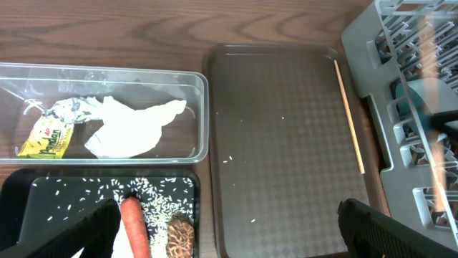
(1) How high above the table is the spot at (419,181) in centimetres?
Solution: 6.9 centimetres
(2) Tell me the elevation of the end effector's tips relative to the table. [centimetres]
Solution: 30.3 centimetres
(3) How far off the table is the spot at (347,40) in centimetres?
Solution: 1.6 centimetres
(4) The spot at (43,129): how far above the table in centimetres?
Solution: 4.6 centimetres
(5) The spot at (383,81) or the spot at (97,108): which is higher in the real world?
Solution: the spot at (383,81)
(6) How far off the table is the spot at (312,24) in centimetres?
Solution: 0.0 centimetres
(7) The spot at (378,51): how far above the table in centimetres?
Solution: 6.6 centimetres
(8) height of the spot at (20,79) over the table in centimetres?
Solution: 7.0 centimetres
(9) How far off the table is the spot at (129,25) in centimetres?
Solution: 0.0 centimetres
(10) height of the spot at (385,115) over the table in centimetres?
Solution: 4.7 centimetres
